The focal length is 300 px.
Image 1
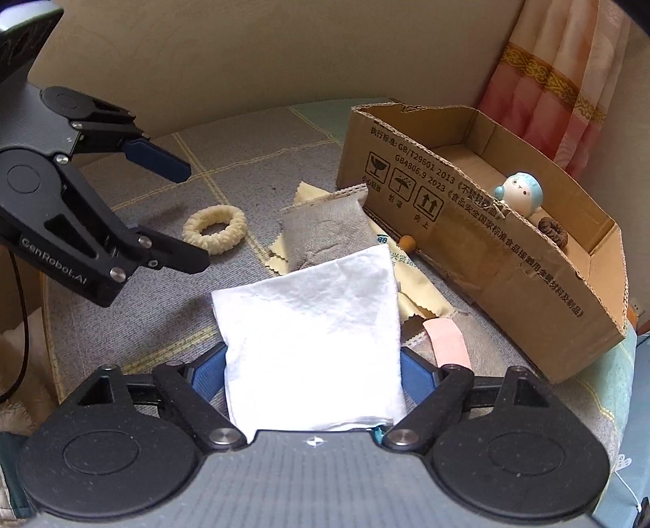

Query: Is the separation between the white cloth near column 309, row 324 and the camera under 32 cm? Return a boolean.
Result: true
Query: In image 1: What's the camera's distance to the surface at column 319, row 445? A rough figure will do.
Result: 6 cm
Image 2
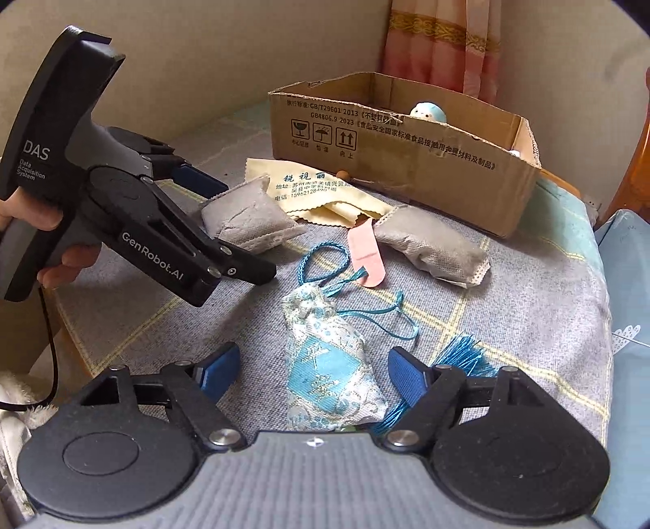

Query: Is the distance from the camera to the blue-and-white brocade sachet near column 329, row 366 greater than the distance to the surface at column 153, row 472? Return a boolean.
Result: true
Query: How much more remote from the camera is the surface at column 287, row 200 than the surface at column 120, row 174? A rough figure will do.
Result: 12 cm
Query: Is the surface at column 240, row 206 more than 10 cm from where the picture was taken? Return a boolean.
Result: true
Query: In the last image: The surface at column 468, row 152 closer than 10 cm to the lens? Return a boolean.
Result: false
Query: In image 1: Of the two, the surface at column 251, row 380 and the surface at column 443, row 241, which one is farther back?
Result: the surface at column 443, row 241
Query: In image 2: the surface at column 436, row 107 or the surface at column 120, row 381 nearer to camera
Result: the surface at column 120, row 381
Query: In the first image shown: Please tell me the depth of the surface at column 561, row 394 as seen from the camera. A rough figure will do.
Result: 16 cm
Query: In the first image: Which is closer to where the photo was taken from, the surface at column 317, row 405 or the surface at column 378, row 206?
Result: the surface at column 317, row 405
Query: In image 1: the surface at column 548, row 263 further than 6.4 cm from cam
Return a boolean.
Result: true
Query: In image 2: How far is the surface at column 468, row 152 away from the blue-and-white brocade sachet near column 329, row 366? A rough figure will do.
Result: 18 cm
